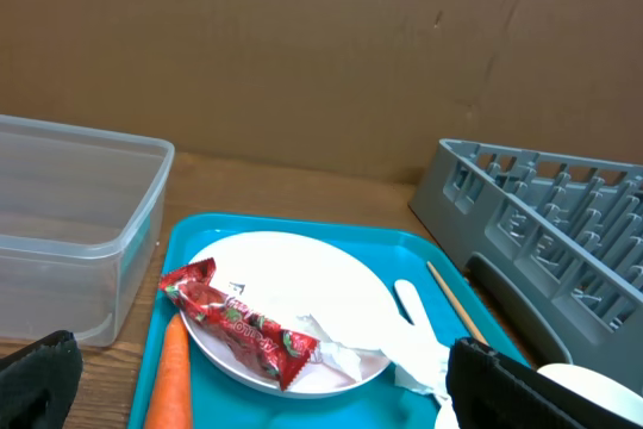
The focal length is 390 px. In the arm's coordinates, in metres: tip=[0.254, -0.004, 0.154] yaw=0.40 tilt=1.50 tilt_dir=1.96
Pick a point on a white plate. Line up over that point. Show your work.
White plate: at (293, 280)
Spot straight below the gripper: below the picture
Error right in the picture ≈ 0.054 m
Error up in the picture ≈ 0.219 m
Picture right, in the arm's axes = (cos(yaw), sin(yaw)) = (cos(0.40), sin(0.40)) = (0.921, 0.389)
Picture up, in the arm's axes = (-sin(yaw), cos(yaw)) = (-0.389, 0.921)
Move = error right · picture right + error up · picture up = 0.054 · (0.921, 0.389) + 0.219 · (-0.389, 0.921) = (-0.035, 0.223) m
Target = tip + move = (0.254, -0.004) + (-0.035, 0.223) = (0.219, 0.219) m
Length of the move = √((-0.035)² + 0.223²) = 0.226 m
Lined up to begin with (within 0.02 m)? 0.226 ≥ 0.02, so no
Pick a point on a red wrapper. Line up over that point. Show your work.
Red wrapper: at (238, 322)
Spot straight below the gripper: below the picture
Error right in the picture ≈ 0.002 m
Error up in the picture ≈ 0.124 m
Picture right, in the arm's axes = (cos(yaw), sin(yaw)) = (cos(0.40), sin(0.40)) = (0.921, 0.389)
Picture up, in the arm's axes = (-sin(yaw), cos(yaw)) = (-0.389, 0.921)
Move = error right · picture right + error up · picture up = 0.002 · (0.921, 0.389) + 0.124 · (-0.389, 0.921) = (-0.046, 0.115) m
Target = tip + move = (0.254, -0.004) + (-0.046, 0.115) = (0.208, 0.111) m
Length of the move = √((-0.046)² + 0.115²) = 0.124 m
Lined up to begin with (within 0.02 m)? 0.124 ≥ 0.02, so no
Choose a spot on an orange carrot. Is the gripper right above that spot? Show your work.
Orange carrot: at (167, 384)
Spot straight below the gripper: below the picture
Error right in the picture ≈ -0.036 m
Error up in the picture ≈ 0.087 m
Picture right, in the arm's axes = (cos(yaw), sin(yaw)) = (cos(0.40), sin(0.40)) = (0.921, 0.389)
Picture up, in the arm's axes = (-sin(yaw), cos(yaw)) = (-0.389, 0.921)
Move = error right · picture right + error up · picture up = -0.036 · (0.921, 0.389) + 0.087 · (-0.389, 0.921) = (-0.067, 0.066) m
Target = tip + move = (0.254, -0.004) + (-0.067, 0.066) = (0.187, 0.062) m
Length of the move = √((-0.067)² + 0.066²) = 0.094 m
Lined up (within 0.02 m)? 0.094 ≥ 0.02, so no
